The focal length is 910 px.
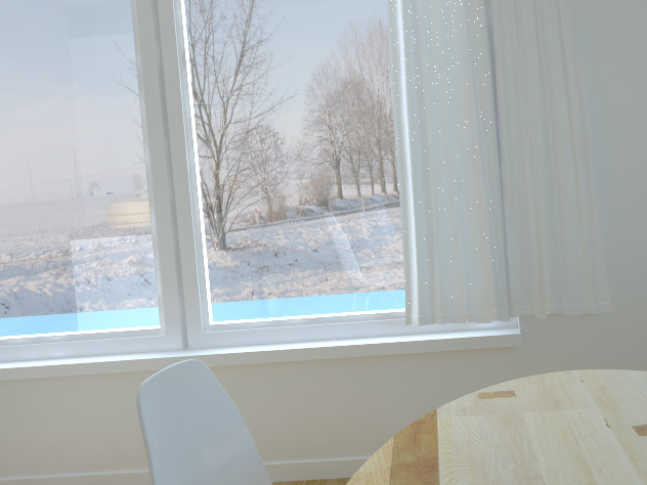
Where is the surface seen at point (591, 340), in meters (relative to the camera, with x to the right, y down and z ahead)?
(1.05, 0.38, 3.58)

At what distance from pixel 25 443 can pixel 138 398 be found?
2.13 m

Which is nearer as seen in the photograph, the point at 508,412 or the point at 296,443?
the point at 508,412

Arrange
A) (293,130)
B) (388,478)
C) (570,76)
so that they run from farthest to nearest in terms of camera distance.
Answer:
(293,130), (570,76), (388,478)

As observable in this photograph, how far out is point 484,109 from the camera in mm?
3400

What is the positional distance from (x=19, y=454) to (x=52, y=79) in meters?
1.56

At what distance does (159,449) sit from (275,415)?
5.84ft

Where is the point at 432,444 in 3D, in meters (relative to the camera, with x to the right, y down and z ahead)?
(0.23, 0.42, 1.96)

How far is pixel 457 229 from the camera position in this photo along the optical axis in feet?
11.4

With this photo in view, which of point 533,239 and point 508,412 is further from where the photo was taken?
point 533,239

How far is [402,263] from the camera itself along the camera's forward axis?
12.2 ft

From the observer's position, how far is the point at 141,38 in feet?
12.1

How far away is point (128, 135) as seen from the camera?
378 centimetres

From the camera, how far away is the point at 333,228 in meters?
3.73

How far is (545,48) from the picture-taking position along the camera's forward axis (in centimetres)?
339

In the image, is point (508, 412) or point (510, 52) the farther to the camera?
point (510, 52)

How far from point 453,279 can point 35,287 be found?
1.75 metres

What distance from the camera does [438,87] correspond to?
3.43 metres

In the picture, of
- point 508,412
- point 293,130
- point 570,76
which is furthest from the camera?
point 293,130

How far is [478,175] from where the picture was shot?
11.2 ft

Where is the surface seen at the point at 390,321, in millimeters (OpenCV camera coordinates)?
(273, 319, 3722)

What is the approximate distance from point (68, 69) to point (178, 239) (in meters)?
0.85

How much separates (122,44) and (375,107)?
1.08m
